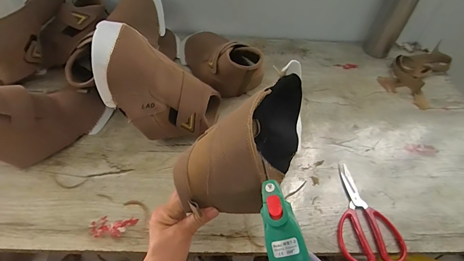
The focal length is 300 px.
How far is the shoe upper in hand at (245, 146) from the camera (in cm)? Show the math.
Opposite edges: (301, 68), (177, 193)
Physical span ≈ 25.0 cm
Span in pixels = √((301 − 177)² + (193 − 68)²) = 176 px
Distance = focal length × physical span / span in pixels = 300 × 25.0 / 176 = 42.6 cm
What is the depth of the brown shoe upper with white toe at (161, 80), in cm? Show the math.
Opposite edges: (94, 32), (214, 123)
Physical span ≈ 27.3 cm
Span in pixels = √((214 − 94)² + (123 − 32)²) = 151 px
Distance = focal length × physical span / span in pixels = 300 × 27.3 / 151 = 54.2 cm
